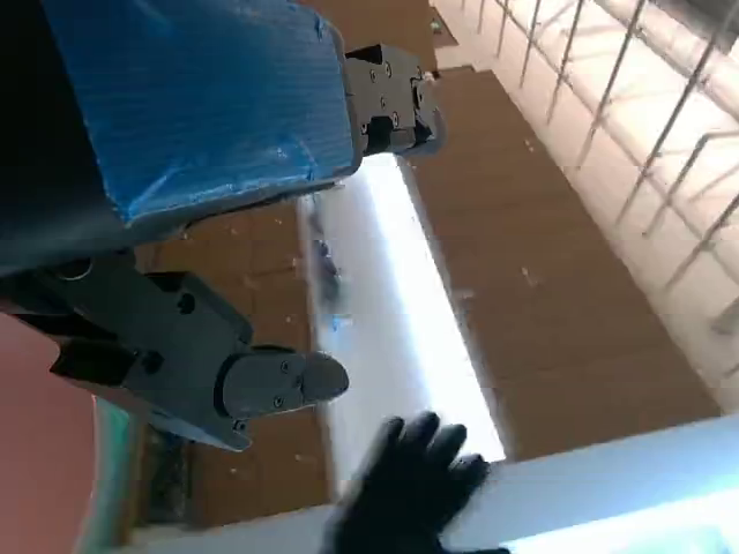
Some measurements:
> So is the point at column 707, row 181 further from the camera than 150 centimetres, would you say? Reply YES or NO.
YES.
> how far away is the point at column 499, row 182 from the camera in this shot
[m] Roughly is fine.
Approx. 2.48 metres.
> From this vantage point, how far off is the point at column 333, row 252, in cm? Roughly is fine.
Approx. 242 centimetres.
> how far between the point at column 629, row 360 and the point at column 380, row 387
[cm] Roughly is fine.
Approx. 104 centimetres.
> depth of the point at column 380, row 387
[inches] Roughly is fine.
Approx. 79 inches.
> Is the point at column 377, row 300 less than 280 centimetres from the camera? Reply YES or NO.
YES.
